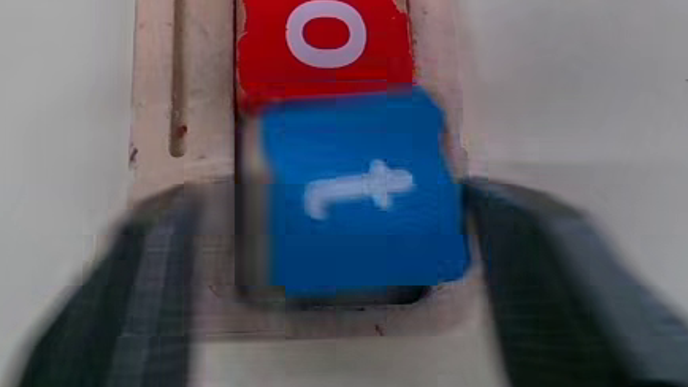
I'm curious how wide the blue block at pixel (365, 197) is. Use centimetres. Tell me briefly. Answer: Looks like 2.9 centimetres.
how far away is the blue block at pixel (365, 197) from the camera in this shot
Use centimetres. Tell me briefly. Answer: Roughly 9.8 centimetres from the viewpoint.
